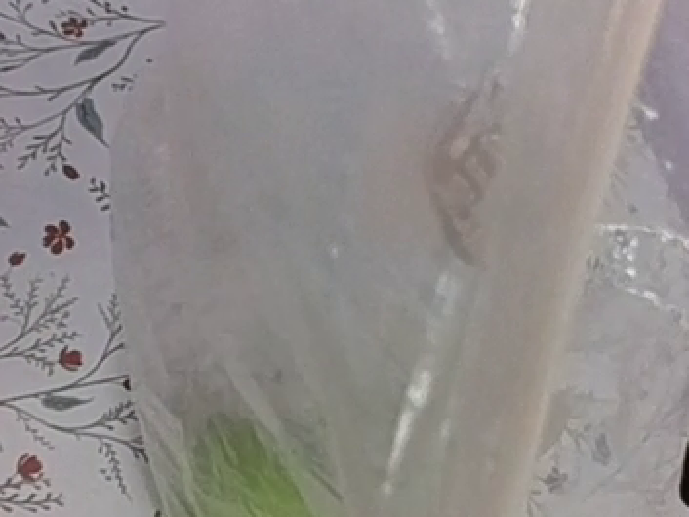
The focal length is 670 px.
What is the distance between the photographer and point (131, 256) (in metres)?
0.307

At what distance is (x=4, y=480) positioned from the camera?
0.255 metres

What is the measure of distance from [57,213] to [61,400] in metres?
0.092

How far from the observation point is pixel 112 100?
0.347 metres

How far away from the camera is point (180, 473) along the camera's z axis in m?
0.274

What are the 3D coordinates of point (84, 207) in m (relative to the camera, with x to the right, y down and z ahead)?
(-0.131, -0.026, 0.319)

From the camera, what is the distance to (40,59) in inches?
13.24

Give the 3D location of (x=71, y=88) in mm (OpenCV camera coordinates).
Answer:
(-151, -93, 339)

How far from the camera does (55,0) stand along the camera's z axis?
0.353m

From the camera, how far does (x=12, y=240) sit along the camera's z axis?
29.7 centimetres

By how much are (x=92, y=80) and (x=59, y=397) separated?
0.173 metres

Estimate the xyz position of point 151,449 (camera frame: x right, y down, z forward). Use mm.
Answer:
(-89, 85, 286)

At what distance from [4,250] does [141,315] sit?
76 millimetres

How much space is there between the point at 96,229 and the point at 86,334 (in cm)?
5.4

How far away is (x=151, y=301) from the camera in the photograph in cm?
29.3

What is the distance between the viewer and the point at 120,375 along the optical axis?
0.297m

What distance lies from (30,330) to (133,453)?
0.243 feet
